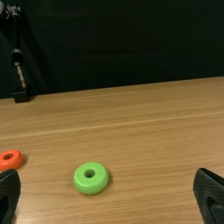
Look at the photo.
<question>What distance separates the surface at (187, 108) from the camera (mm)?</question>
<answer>468</answer>
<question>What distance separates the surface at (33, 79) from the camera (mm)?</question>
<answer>714</answer>
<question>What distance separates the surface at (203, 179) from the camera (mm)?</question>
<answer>86</answer>
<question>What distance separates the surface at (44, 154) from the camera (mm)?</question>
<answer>347</answer>
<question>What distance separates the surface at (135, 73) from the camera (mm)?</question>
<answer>728</answer>
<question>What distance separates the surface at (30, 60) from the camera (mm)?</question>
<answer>679</answer>
